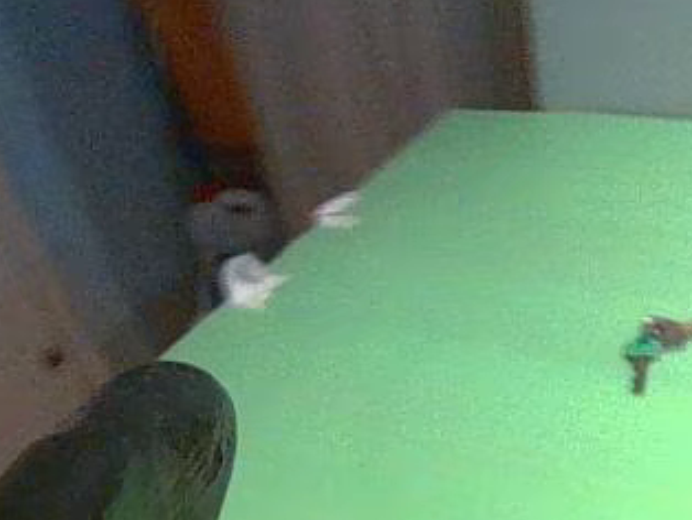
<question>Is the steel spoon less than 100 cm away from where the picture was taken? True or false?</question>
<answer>I'd need a view that shows the steel spoon, and this one doesn't.</answer>
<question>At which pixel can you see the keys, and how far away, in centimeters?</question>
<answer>649,347, 50.7 cm</answer>
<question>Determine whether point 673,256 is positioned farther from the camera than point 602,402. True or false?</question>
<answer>True.</answer>
